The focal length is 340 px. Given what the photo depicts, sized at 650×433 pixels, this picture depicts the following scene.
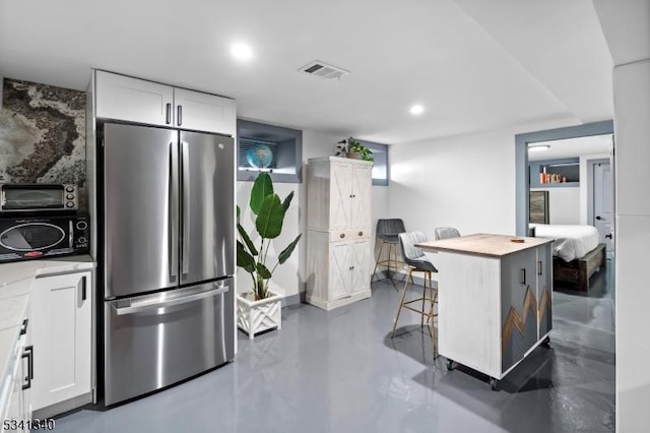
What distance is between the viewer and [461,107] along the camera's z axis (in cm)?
341

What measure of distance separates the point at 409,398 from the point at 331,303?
6.57 ft

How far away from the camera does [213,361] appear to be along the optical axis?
2756 mm

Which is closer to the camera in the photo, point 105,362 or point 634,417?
point 634,417

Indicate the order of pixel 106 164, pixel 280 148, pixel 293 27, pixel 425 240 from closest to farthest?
pixel 293 27, pixel 106 164, pixel 425 240, pixel 280 148

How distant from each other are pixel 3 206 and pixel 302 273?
10.1 ft

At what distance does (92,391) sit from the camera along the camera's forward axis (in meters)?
2.30

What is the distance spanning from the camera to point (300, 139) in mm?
4500

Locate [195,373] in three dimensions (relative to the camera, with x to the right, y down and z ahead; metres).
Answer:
(-1.02, 1.23, 2.64)

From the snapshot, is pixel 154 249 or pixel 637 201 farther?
pixel 154 249

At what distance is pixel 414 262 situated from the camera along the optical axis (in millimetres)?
3082

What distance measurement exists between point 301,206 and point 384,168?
78.7 inches

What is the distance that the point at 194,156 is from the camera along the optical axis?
2602mm

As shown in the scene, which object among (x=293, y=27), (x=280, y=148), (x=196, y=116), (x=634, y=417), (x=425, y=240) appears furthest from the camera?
(x=280, y=148)

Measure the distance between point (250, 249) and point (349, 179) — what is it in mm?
1665

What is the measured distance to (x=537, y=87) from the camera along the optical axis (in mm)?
2840

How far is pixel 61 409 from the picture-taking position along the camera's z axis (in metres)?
2.20

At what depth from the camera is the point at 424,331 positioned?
349 cm

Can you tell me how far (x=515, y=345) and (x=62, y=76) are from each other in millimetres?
3956

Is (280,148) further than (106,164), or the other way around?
(280,148)

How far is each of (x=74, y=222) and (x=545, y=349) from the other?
405cm

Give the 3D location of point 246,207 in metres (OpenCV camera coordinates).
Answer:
(-0.93, -0.10, 4.00)

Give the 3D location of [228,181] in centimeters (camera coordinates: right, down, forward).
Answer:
(-81, -29, 283)
